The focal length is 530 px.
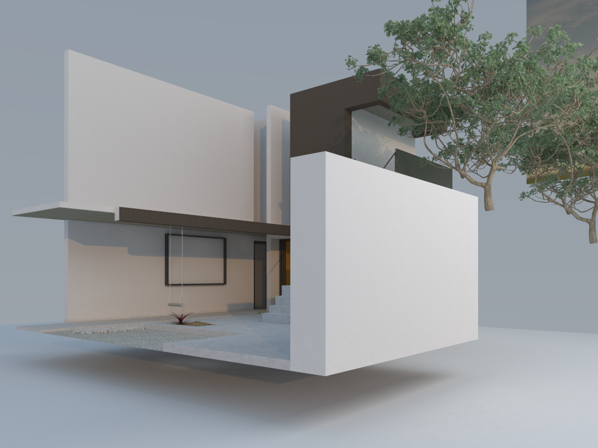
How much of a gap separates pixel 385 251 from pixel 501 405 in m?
2.56

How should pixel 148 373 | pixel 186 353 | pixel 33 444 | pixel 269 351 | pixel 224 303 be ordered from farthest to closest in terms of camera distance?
pixel 224 303 > pixel 148 373 > pixel 186 353 > pixel 269 351 > pixel 33 444

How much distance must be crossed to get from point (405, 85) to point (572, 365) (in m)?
6.12

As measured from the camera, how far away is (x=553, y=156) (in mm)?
16255

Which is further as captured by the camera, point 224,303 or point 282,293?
point 224,303

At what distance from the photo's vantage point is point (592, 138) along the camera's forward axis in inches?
583

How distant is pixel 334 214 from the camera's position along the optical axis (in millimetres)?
5701

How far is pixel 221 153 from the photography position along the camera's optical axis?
48.5 ft

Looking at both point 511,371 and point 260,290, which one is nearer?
point 511,371

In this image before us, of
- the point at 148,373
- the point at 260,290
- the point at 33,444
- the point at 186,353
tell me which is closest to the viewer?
the point at 33,444

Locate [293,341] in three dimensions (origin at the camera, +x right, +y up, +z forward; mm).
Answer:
(-66, -1287, 5732)

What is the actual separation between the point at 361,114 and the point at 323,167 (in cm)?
852

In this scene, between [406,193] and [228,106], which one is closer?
[406,193]

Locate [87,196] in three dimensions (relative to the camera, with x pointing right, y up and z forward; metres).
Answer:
(-4.61, 0.59, 11.67)

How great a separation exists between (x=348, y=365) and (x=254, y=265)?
9.97 m

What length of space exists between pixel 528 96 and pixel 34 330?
1003 cm

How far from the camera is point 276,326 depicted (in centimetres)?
968

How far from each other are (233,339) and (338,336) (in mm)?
2510

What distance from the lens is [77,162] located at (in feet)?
37.9

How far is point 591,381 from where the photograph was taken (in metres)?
8.24

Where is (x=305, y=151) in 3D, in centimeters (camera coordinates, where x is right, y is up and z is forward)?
(17, 185, 1389)

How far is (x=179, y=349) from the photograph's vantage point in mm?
6976

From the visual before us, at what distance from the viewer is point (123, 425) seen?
5781 millimetres
